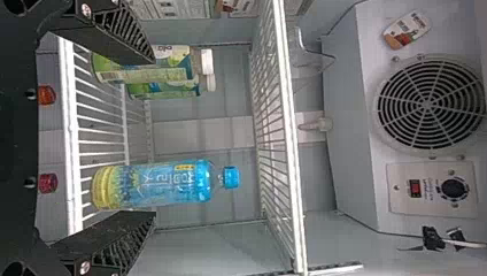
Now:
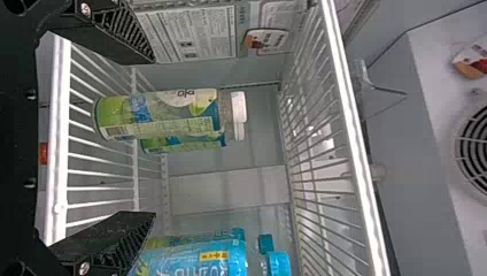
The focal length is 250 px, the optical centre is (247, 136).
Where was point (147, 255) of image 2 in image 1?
[136, 167]
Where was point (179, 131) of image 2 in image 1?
[160, 78]
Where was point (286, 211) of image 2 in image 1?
[251, 153]
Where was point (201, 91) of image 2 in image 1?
[177, 47]
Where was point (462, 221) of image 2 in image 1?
[373, 158]
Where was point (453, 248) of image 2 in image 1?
[366, 178]
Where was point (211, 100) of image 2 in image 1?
[185, 55]
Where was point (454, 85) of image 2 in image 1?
[382, 53]
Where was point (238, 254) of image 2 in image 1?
[202, 168]
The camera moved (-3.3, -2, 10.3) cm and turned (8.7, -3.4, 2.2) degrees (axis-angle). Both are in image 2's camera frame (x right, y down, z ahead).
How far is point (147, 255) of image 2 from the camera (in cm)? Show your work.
Same point in image 1: (136, 167)
Lens distortion: small
Corrected for the turn = (136, 167) rotated by (-8.7, 3.4, -2.2) degrees = (152, 209)
Parallax in y = 209 - 255 = -46 px
Pixels from centre = 209 - 136 = 73 px
Depth = (focal length * move down - pixels from centre * move ahead) / parallax = (250 * (-2) - 73 * 10.3) / (-46) = (-500 - 751.9) / (-46) = -1251.9 / (-46) = 27.2 cm
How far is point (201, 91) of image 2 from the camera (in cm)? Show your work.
Same point in image 1: (177, 47)
Lens distortion: small
Corrected for the turn = (177, 47) rotated by (-8.7, 3.4, -2.2) degrees = (193, 91)
Parallax in x = 193 - 201 = -8 px, too small to triangulate
Estimated depth ~ 30.6 cm
